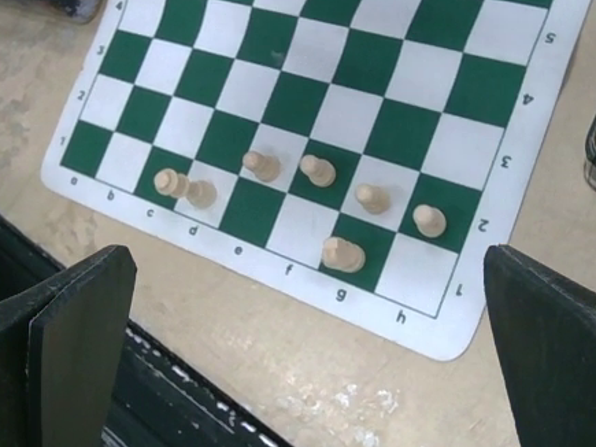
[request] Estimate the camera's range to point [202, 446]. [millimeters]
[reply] Approximately 363 millimeters
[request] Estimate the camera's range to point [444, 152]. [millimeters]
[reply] Approximately 336 millimeters
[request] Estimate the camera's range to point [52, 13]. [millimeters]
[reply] Approximately 476 millimeters
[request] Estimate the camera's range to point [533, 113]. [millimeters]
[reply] Approximately 320 millimeters
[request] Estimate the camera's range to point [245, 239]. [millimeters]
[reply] Approximately 376 millimeters
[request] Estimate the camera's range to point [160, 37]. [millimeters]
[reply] Approximately 429 millimeters
